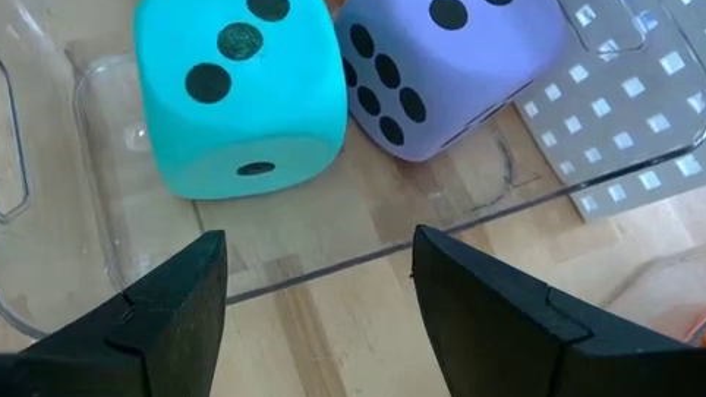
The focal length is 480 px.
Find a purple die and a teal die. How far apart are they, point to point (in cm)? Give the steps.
Purple die: pixel (451, 28), depth ~ 19.9 cm
Teal die: pixel (239, 60), depth ~ 18.3 cm
Difference across the image ~ 8.8 cm
Depth difference = 19.9 - 18.3 = 1.6 cm
Straight-line distance = sqrt(difference across the image**2 + depth difference**2) = sqrt(8.8**2 + 1.6**2) = 8.9 cm
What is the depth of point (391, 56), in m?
0.205
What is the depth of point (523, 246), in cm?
26.0
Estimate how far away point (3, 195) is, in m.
0.239
